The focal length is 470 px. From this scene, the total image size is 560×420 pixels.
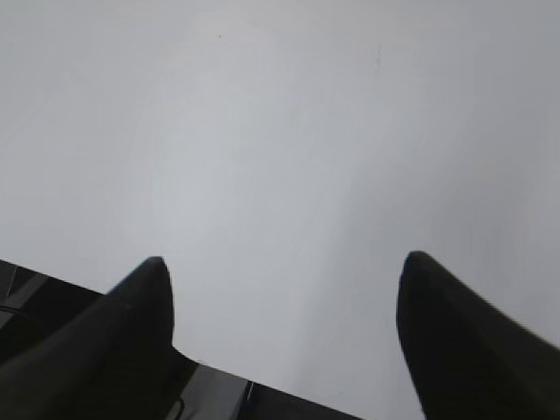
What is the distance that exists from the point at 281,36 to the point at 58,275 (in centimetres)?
22.3

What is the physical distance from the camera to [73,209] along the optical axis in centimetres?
32.9

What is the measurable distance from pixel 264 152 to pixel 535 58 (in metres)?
0.187

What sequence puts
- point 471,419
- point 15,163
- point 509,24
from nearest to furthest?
point 471,419 < point 509,24 < point 15,163

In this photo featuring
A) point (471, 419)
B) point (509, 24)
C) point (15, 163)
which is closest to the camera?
point (471, 419)

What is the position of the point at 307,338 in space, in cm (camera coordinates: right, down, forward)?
(1.9, 8.8, 32.4)

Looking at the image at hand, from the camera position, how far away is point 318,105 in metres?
0.312

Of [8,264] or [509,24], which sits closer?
[509,24]

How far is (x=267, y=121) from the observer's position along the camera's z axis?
0.315 m

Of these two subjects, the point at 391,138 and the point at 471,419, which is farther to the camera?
the point at 391,138

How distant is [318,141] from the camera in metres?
0.314

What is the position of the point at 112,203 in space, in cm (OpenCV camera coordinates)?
(-11.4, -0.4, 32.6)

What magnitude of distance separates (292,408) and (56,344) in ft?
0.957

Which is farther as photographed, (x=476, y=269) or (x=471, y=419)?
(x=476, y=269)

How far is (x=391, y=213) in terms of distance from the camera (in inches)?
12.36

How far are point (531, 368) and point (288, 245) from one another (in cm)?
25.1

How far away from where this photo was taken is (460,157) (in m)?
0.308

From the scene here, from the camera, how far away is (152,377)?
109mm

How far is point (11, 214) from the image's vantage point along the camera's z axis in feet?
1.089

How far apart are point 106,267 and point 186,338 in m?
0.074

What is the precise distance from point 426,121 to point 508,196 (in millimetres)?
73

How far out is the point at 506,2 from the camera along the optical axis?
0.978 feet

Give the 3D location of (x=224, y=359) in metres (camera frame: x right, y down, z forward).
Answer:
(-0.038, 0.102, 0.329)
